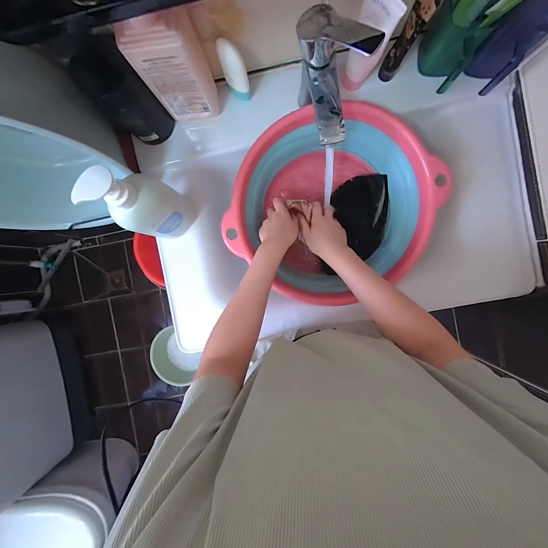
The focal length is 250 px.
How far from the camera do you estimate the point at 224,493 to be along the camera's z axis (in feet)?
0.582

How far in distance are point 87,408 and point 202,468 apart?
1.727 meters

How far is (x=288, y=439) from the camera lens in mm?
209

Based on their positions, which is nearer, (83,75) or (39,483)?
(83,75)

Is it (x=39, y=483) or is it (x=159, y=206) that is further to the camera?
(x=39, y=483)

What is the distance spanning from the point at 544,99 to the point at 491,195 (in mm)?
154

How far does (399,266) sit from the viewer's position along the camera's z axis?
470mm

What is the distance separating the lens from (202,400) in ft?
0.920

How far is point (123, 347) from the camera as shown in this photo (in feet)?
4.779

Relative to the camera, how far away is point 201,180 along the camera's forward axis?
1.728 feet

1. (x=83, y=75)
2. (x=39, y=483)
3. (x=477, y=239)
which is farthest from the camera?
(x=39, y=483)

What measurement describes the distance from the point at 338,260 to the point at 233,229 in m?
0.201

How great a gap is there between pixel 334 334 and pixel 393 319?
0.290 ft

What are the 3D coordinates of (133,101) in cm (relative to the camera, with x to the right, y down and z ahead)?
(-21.7, -26.6, 38.5)

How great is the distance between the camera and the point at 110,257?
1.505m

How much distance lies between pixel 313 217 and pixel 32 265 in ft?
5.216

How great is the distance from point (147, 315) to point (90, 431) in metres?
0.741

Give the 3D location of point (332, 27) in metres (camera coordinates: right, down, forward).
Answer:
(0.072, -0.303, 0.307)

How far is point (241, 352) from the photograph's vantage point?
365 millimetres

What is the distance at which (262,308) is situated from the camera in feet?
1.301

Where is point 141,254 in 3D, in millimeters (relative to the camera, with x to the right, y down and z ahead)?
(-566, -82, 1066)

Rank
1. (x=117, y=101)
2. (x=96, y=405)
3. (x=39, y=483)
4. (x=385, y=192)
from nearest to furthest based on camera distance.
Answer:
(x=117, y=101) < (x=385, y=192) < (x=39, y=483) < (x=96, y=405)
